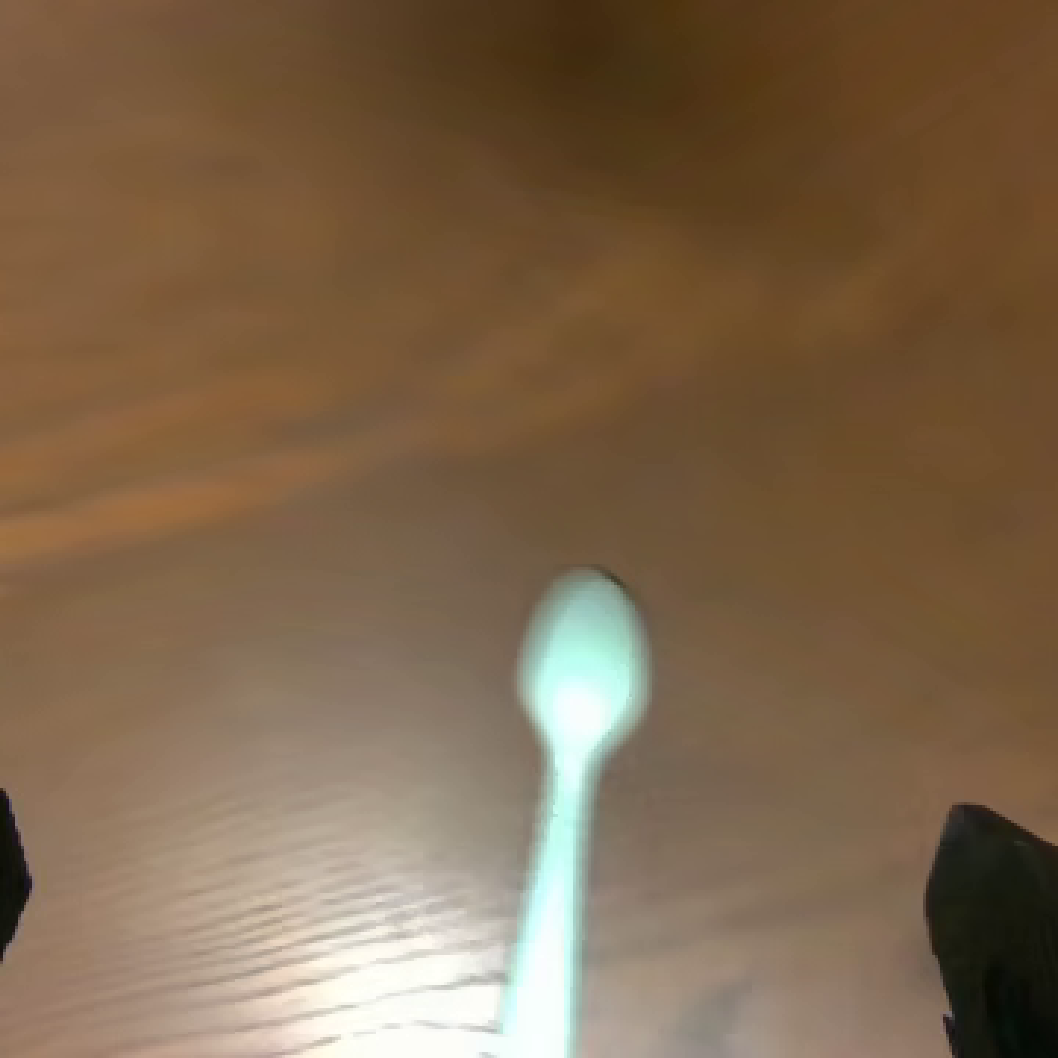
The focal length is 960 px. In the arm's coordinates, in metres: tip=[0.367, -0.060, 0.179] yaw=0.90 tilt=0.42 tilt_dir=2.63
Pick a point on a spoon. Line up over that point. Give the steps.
Spoon: pixel (565, 768)
Going straight down, the gripper lands at: (510, 632)
Offset right in the image ≈ 0.017 m
Offset up in the image ≈ -0.040 m
Image right, in the arm's axes = (cos(yaw), sin(yaw)) = (cos(0.90), sin(0.90)) = (0.622, 0.783)
Image up, in the arm's axes = (-sin(yaw), cos(yaw)) = (-0.783, 0.622)
Move = offset right × image right + offset up × image up = 0.017 × (0.622, 0.783) + (-0.040) × (-0.783, 0.622) = (0.042, -0.012) m
Goal = tip + move = (0.367, -0.060) + (0.042, -0.012) = (0.409, -0.072) m
Length of the move = √(0.042² + (-0.012)²) = 0.044 m
Lined up already (within 0.02 m)? 0.044 ≥ 0.02, so no
